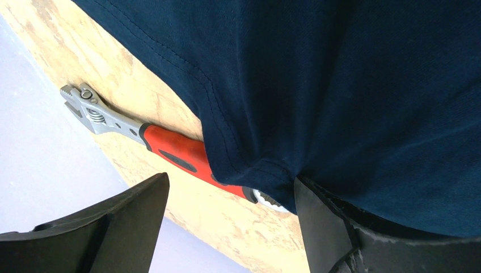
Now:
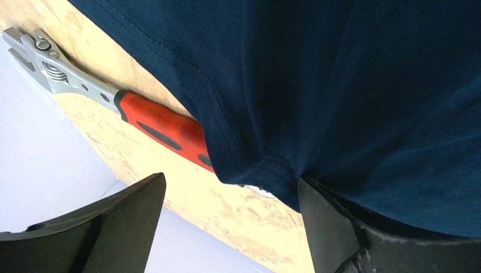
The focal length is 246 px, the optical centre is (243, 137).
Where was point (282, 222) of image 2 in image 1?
[286, 245]
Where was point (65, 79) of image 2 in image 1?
[103, 120]
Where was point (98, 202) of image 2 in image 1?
on the gripper
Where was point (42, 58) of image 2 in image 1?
[86, 105]
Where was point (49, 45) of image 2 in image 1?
[90, 94]
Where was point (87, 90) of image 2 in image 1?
[120, 127]
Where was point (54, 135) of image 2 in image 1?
[85, 161]
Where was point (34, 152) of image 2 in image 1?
[68, 176]
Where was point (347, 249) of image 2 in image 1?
on the gripper
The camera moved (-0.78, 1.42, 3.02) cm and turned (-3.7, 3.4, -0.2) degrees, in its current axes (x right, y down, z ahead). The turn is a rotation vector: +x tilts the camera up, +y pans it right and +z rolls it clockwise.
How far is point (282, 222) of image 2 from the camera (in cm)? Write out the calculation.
In image 1: (286, 245)
Lens distortion: small
With the camera's turn undone = (286, 245) rotated by (3.7, -3.4, 0.2) degrees = (270, 226)
Shift in x = 270 - 282 = -12 px
Pixels from centre = 270 - 243 = 27 px
Depth = (focal length * move right - pixels from centre * move ahead) / shift = (246 * (-0.78) - 27 * 3.02) / (-12) = (-191.88 - 81.54) / (-12) = -273.42 / (-12) = 22.8 cm
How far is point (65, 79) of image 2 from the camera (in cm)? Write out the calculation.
In image 1: (103, 120)
Lens distortion: small
With the camera's turn undone = (103, 120) rotated by (3.7, -3.4, 0.2) degrees = (82, 102)
Shift in y = 102 - 79 = 23 px
Pixels from centre = 102 - 137 = -35 px
Depth = (focal length * move down - pixels from centre * move ahead) / shift = (246 * 1.42 - (-35) * 3.02) / 23 = (349.32 - (-105.7)) / 23 = 455.02 / 23 = 19.8 cm
